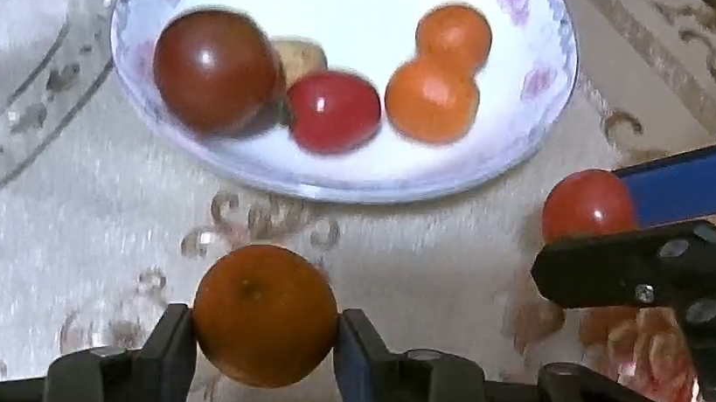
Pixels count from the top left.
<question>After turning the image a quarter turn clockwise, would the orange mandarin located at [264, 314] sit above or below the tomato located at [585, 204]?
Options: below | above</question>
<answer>above</answer>
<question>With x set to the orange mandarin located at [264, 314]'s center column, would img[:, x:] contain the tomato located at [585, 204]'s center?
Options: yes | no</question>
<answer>yes</answer>
